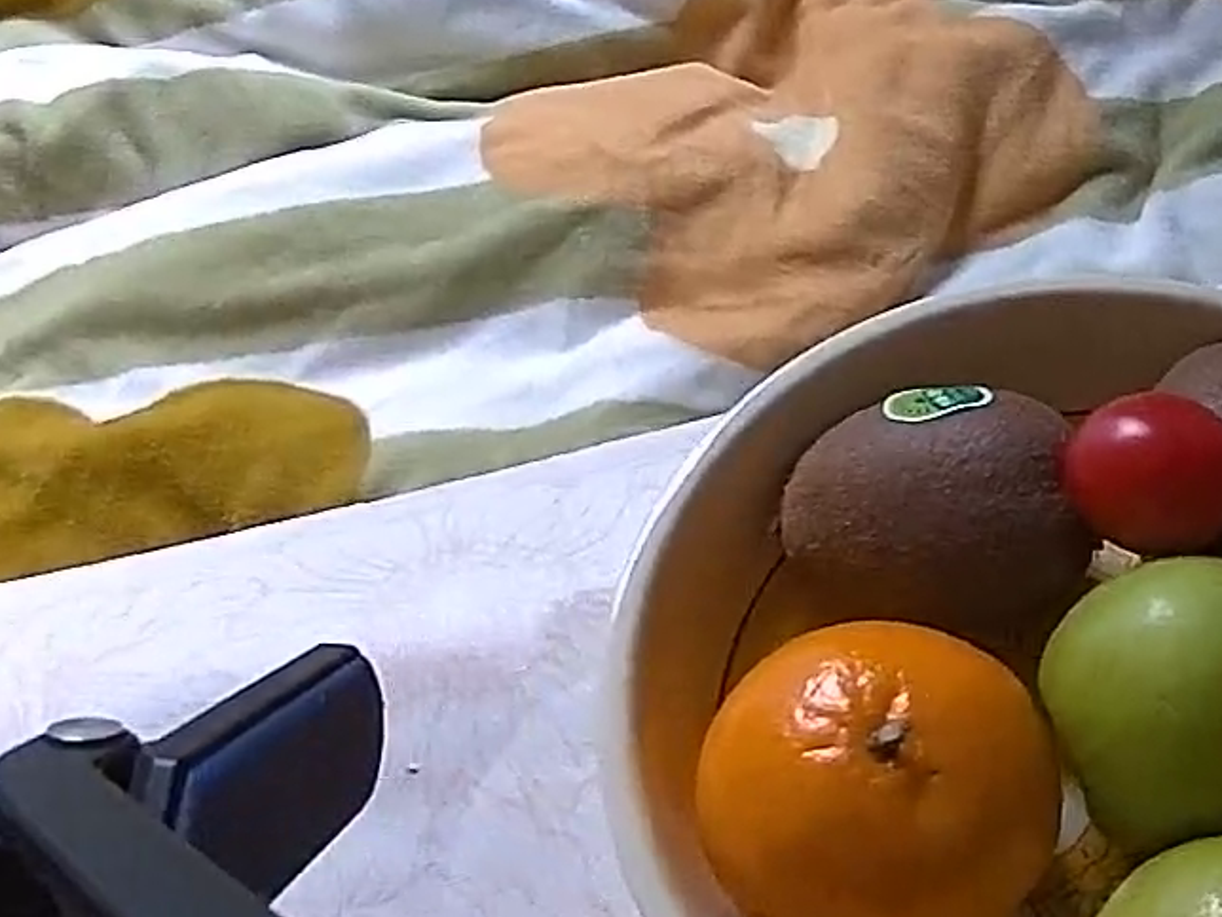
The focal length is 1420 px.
Would the red cherry tomato seen at column 1156, row 471 be right of centre in a horizontally flipped copy of this image?
A. yes
B. no
B
In a left-to-right scan of the image, is the red cherry tomato seen at column 1156, row 471 met after or before the midpoint?
A. after
B. before
A
